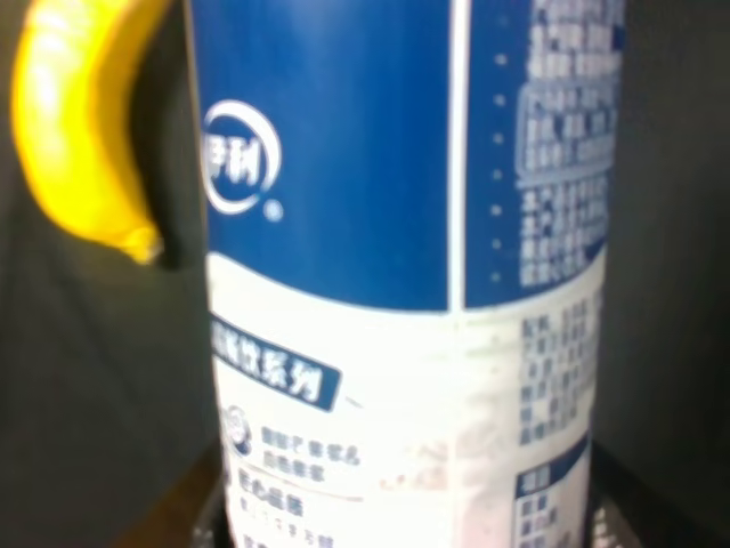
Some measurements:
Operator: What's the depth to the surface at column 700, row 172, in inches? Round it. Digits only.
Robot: 10
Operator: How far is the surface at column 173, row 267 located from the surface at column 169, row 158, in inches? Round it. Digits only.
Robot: 2
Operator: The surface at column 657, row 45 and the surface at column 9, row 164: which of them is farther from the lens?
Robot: surface at column 9, row 164
